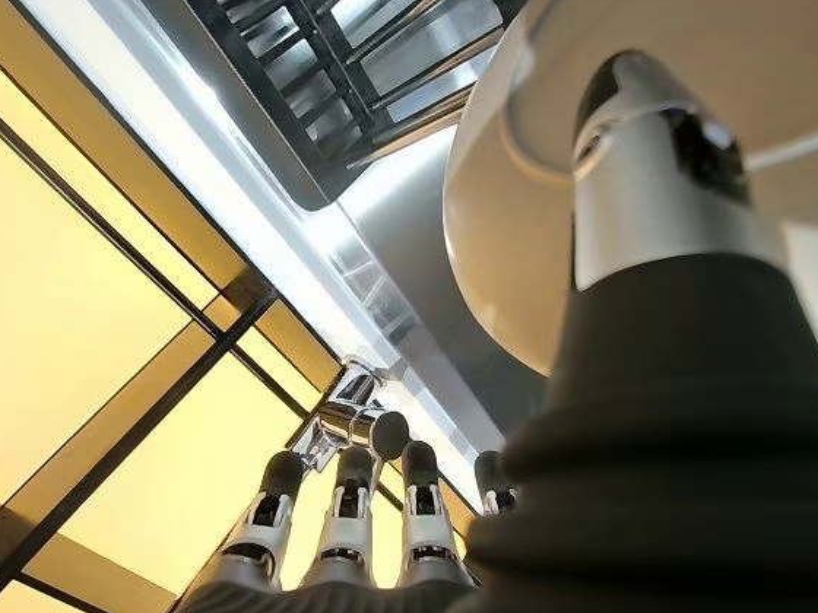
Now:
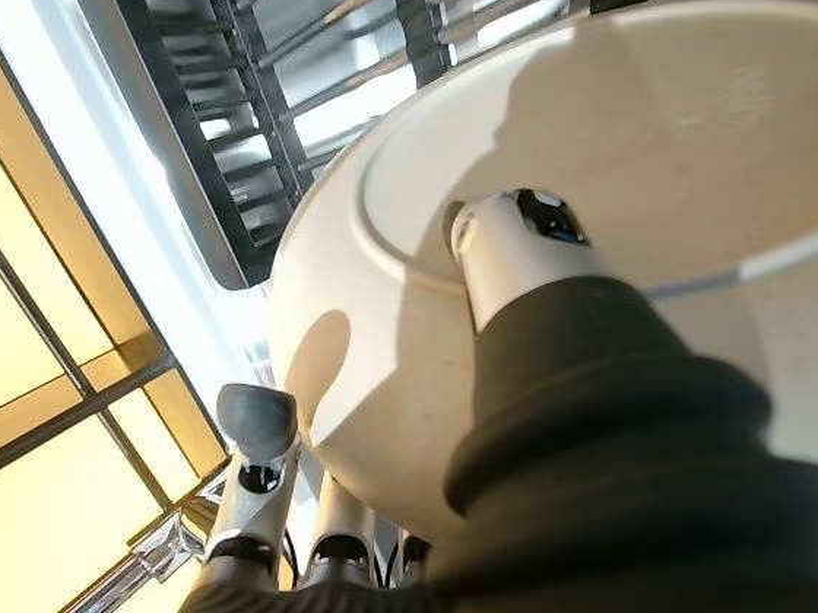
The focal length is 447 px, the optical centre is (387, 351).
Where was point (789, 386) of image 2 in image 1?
out of view
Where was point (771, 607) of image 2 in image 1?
on the gripper
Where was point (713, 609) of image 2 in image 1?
on the gripper
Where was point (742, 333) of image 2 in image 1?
out of view
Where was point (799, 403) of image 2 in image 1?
out of view
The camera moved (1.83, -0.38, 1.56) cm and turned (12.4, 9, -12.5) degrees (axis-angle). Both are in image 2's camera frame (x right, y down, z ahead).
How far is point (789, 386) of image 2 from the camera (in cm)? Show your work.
In image 1: out of view, so can't triangulate
Depth by eye ~ 7.5 cm
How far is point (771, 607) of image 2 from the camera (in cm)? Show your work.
In image 1: it moves with the camera, so can't triangulate
Depth by eye ~ 4.0 cm
